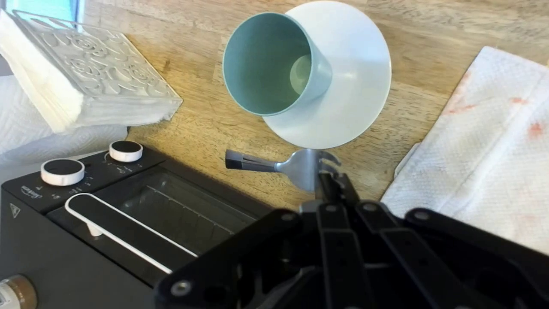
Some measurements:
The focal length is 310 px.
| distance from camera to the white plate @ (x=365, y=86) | 14.5 inches |
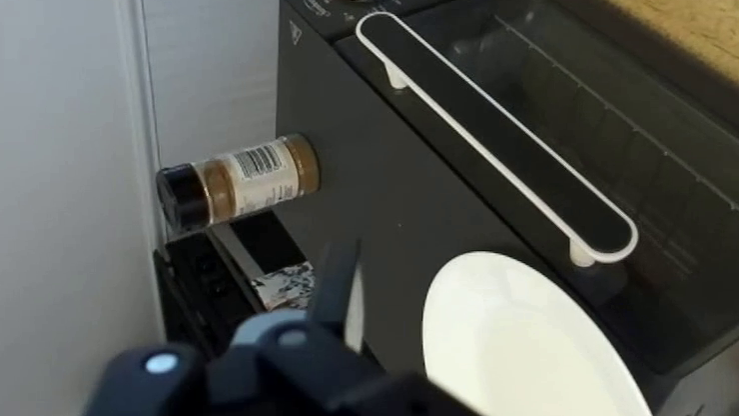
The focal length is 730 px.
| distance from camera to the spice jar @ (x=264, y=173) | 19.2 inches |
